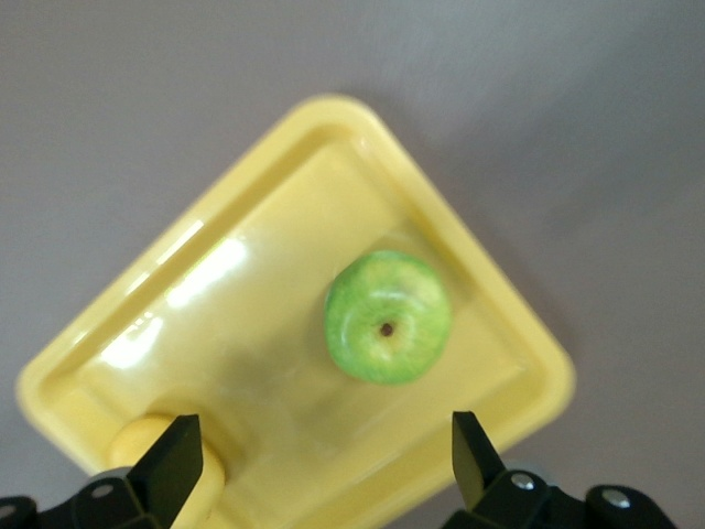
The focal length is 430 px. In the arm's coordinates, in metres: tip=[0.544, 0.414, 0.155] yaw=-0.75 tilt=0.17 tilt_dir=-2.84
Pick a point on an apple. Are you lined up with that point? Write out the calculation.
Apple: pixel (388, 313)
Going straight down, the gripper lands at: (347, 331)
Error right in the picture ≈ 0.024 m
Error up in the picture ≈ 0.010 m
Picture right, in the arm's axes = (cos(yaw), sin(yaw)) = (cos(-0.75), sin(-0.75)) = (0.732, -0.682)
Picture up, in the arm's axes = (-sin(yaw), cos(yaw)) = (0.682, 0.732)
Move = error right × picture right + error up × picture up = 0.024 × (0.732, -0.682) + 0.010 × (0.682, 0.732) = (0.024, -0.009) m
Goal = tip + move = (0.544, 0.414) + (0.024, -0.009) = (0.568, 0.405) m
Length of the move = √(0.024² + (-0.009)²) = 0.026 m
Lined up (within 0.02 m)? 0.026 ≥ 0.02, so no
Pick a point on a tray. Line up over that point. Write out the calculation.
Tray: pixel (206, 330)
Going straight down, the gripper lands at: (347, 331)
Error right in the picture ≈ -0.114 m
Error up in the picture ≈ -0.029 m
Picture right, in the arm's axes = (cos(yaw), sin(yaw)) = (cos(-0.75), sin(-0.75)) = (0.732, -0.682)
Picture up, in the arm's axes = (-sin(yaw), cos(yaw)) = (0.682, 0.732)
Move = error right × picture right + error up × picture up = -0.114 × (0.732, -0.682) + (-0.029) × (0.682, 0.732) = (-0.103, 0.057) m
Goal = tip + move = (0.544, 0.414) + (-0.103, 0.057) = (0.441, 0.471) m
Length of the move = √((-0.103)² + 0.057²) = 0.118 m
Already lined up (within 0.02 m)? 0.118 ≥ 0.02, so no
